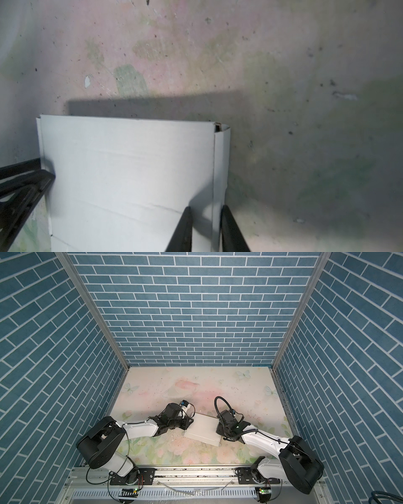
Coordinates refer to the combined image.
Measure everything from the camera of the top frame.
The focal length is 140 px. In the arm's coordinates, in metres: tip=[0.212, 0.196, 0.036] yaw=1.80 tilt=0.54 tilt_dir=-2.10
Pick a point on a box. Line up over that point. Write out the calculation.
Box: at (130, 174)
Where the gripper would land: (203, 213)
Gap right in the picture ≈ -0.059 m
Gap up in the picture ≈ 0.018 m
Picture right, in the arm's axes = (cos(yaw), sin(yaw)) = (cos(1.80), sin(1.80)) = (-0.227, 0.974)
Picture up, in the arm's axes = (-sin(yaw), cos(yaw)) = (-0.974, -0.227)
Move = gap right · picture right + gap up · picture up = -0.059 · (-0.227, 0.974) + 0.018 · (-0.974, -0.227) = (-0.004, -0.062) m
New position = tip + move = (0.212, 0.196) + (-0.004, -0.062) = (0.208, 0.134) m
Length of the move = √((-0.004)² + (-0.062)²) = 0.062 m
Already lined up (within 0.02 m)? 0.062 ≥ 0.02, so no
